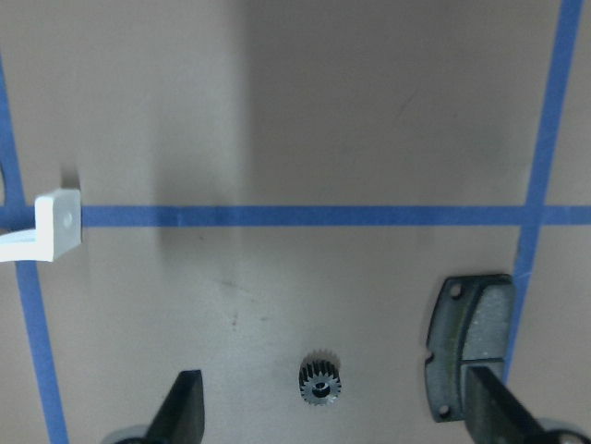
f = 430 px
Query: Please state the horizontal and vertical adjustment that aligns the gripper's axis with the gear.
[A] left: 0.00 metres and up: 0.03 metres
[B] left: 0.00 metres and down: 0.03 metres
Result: [B]
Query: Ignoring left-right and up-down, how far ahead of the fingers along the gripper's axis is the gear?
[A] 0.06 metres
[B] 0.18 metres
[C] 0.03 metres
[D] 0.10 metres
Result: [A]
